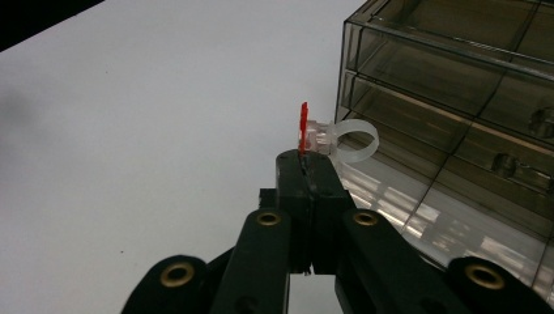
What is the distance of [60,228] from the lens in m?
0.215

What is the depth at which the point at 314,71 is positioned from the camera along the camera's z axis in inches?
11.45

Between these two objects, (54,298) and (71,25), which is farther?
(71,25)

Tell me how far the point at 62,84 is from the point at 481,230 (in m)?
0.422

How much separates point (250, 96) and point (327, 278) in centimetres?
17.9

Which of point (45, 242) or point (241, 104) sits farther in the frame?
point (241, 104)

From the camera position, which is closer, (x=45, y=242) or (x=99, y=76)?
(x=45, y=242)

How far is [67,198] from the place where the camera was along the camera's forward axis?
230 mm

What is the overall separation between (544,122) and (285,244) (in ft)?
0.456

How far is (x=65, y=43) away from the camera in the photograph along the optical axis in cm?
36.9

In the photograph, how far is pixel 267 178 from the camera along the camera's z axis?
0.732ft

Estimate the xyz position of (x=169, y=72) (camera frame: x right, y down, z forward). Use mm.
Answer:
(-118, -94, 313)

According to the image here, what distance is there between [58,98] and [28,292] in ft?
0.675

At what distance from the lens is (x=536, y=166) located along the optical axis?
0.143 m

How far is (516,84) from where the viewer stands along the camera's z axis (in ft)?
0.411

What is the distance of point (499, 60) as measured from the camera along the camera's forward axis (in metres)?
0.124

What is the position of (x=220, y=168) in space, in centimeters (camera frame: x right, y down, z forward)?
(-4.6, 0.9, 23.3)
